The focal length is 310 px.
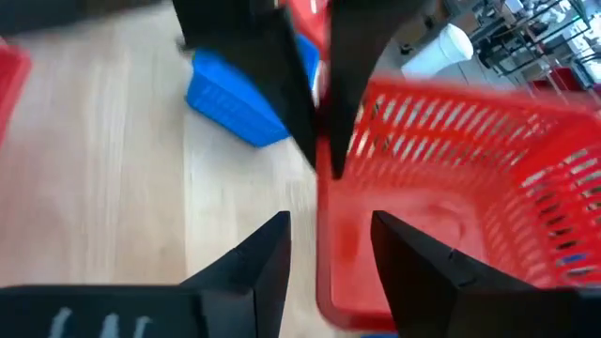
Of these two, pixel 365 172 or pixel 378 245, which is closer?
pixel 378 245

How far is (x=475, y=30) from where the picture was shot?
129.35 inches

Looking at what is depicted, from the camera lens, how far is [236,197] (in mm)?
278

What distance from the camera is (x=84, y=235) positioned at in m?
0.195

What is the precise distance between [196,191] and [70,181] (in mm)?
86

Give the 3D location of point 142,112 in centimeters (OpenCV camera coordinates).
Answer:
(-13.5, -5.0, 25.4)

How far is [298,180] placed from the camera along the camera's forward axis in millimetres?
336

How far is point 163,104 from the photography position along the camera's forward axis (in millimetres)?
270

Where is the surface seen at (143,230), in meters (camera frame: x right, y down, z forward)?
(-0.114, 0.042, 0.218)

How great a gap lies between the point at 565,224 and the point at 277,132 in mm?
217

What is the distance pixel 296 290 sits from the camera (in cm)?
27.7

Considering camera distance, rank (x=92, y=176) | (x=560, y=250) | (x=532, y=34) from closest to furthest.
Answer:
1. (x=560, y=250)
2. (x=92, y=176)
3. (x=532, y=34)

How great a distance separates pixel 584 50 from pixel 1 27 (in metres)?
4.438

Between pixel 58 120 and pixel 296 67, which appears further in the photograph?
pixel 58 120

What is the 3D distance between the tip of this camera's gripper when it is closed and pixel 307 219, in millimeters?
215

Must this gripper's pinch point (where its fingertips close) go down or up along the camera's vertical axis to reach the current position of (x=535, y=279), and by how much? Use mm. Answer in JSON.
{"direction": "down", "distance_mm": 43}

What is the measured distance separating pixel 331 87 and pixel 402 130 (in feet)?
0.261

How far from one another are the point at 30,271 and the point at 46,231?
0.024 m

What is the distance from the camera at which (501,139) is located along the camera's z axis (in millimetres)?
178

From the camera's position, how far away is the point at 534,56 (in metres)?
3.319

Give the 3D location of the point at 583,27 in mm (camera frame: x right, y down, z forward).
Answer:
(2832, -1451, 3030)

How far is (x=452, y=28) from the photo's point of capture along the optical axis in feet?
9.262

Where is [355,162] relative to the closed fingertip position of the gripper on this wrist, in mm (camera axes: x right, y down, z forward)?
(21, -24, 69)

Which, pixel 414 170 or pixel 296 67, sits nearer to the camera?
pixel 296 67

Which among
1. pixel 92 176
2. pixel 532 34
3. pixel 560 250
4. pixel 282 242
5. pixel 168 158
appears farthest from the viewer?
pixel 532 34

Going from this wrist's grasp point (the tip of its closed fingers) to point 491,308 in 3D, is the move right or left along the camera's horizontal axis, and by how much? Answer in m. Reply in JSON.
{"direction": "right", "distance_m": 0.020}
